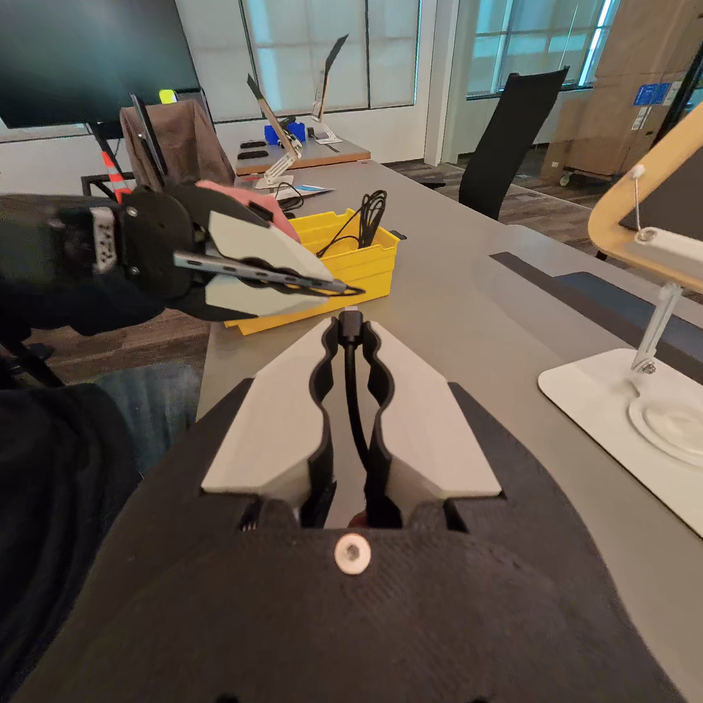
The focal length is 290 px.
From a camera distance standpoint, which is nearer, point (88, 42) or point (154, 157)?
point (154, 157)

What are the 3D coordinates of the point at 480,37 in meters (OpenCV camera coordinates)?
(1.783, -4.344, 4.086)

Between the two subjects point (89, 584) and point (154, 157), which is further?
point (154, 157)

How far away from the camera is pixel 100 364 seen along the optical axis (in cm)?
154.4

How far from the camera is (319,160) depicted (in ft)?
5.363

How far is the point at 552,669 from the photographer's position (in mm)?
39

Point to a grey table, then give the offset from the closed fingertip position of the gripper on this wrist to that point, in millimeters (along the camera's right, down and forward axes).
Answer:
(448,289), offset (179, -100, 393)

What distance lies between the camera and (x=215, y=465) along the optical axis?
6.8 centimetres

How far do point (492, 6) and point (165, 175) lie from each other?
17.233 ft

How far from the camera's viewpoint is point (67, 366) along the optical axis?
154.7 centimetres

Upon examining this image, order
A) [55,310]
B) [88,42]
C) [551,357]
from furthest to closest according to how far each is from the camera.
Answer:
[88,42] > [551,357] > [55,310]

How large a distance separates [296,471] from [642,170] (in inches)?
15.96

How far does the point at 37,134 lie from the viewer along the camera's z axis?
3302mm

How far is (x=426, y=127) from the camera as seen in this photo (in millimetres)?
4662

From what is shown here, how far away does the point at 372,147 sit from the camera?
15.131ft

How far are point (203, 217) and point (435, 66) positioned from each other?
5717 millimetres

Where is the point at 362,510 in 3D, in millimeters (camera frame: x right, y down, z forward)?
(10, 142, 264)
